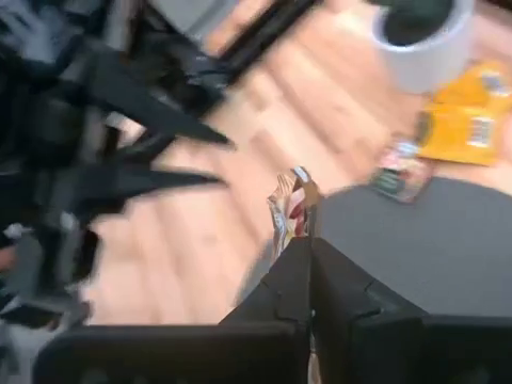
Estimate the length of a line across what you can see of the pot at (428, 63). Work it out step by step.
Actual span ≈ 9.7 cm
Opposite edges: (379, 52), (472, 43)
Apparent span = √((472 − 379)² + (52 − 43)²) = 93 px
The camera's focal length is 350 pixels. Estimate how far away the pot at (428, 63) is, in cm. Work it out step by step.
Depth = focal length × actual span / apparent span = 350 × 9.7 / 93 = 36.5 cm
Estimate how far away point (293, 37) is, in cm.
55.9
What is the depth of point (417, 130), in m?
0.384
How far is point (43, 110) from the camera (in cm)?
17.8
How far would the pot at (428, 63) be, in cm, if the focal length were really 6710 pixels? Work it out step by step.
Depth = focal length × actual span / apparent span = 6710 × 9.7 / 93 = 699.9 cm
